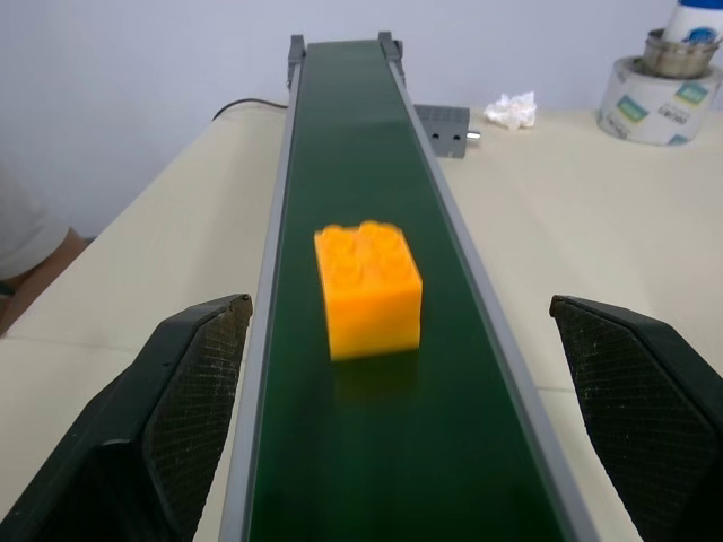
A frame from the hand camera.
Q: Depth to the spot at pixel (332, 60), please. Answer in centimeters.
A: 43.5 cm.
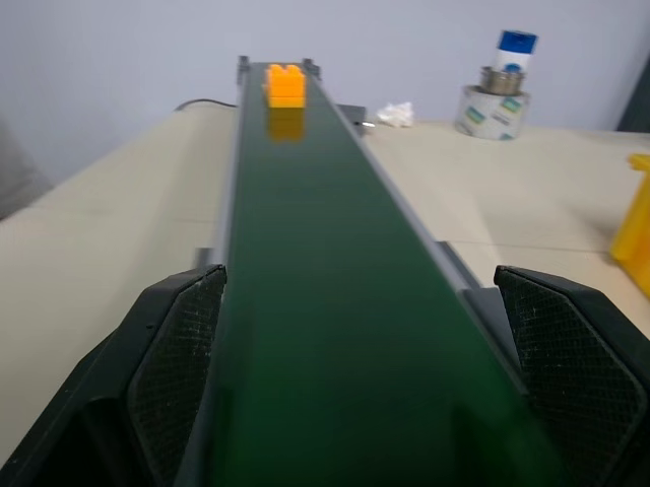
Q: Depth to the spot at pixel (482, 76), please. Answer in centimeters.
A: 56.9 cm.
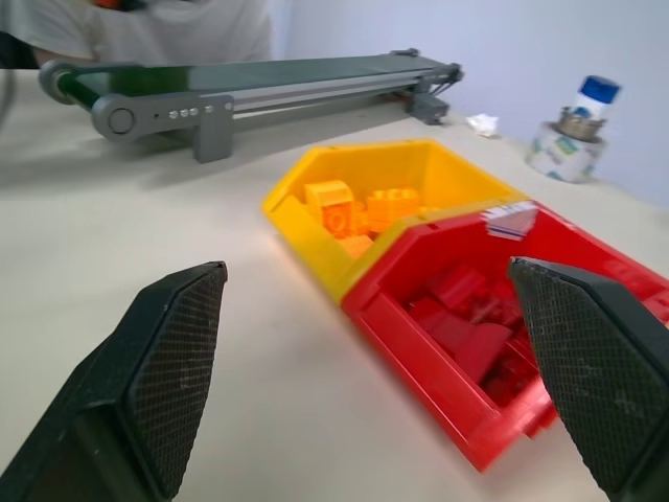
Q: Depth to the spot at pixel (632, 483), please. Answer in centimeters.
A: 6.3 cm.
